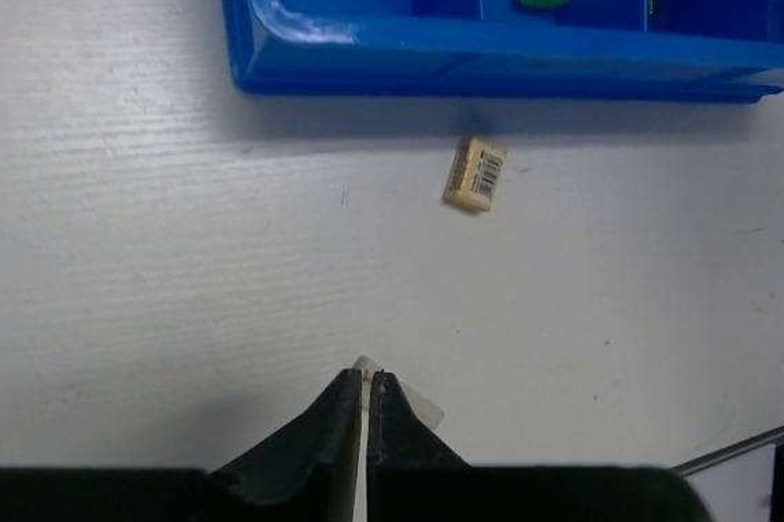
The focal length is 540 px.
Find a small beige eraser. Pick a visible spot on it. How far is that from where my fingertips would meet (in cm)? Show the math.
Where the fingertips would meet: pixel (366, 382), depth ≈ 14.9 cm
Small beige eraser: pixel (480, 159), depth ≈ 26.5 cm
Forward = object depth - fingertip depth = 26.5 - 14.9 = 11.6 cm
Right of the fingertips ≈ 5.2 cm
Down from the fingertips ≈ -9.7 cm
Distance = √(forward² + right² + down²) = √(11.6² + 5.2² + (-9.7)²) = 16.0 cm
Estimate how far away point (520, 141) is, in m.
0.287
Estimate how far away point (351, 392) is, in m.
0.124
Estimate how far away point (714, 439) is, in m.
0.387
